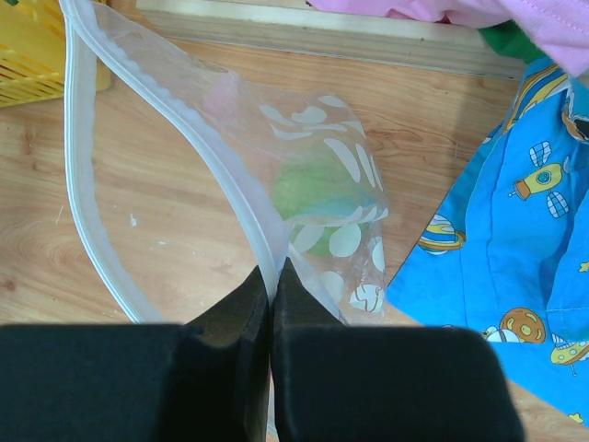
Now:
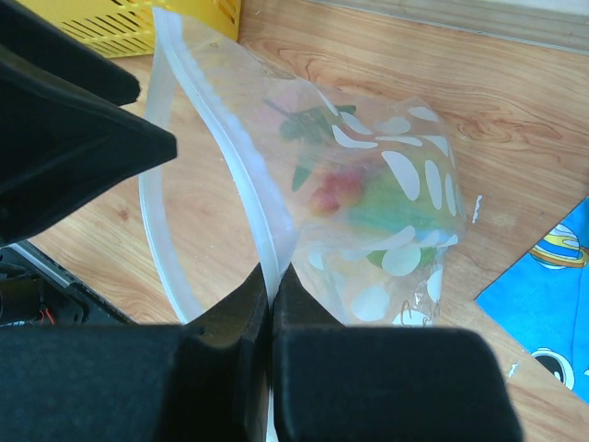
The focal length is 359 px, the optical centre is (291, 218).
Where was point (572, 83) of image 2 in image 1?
[421, 93]
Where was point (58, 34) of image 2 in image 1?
moved
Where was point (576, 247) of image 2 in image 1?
[452, 231]
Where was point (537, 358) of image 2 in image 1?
hidden
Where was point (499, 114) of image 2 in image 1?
[369, 126]
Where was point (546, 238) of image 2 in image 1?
[428, 228]
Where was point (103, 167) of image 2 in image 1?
moved
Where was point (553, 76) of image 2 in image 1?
[405, 89]
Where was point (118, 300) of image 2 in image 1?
hidden
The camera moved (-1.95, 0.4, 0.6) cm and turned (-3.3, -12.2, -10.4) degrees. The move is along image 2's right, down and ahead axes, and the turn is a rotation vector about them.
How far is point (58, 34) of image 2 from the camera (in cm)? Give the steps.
Match in image 1: it moved, so can't triangulate
Estimated depth: about 15.1 cm
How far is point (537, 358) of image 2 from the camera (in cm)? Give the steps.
Match in image 1: hidden, so can't triangulate
Estimated depth: about 30.2 cm
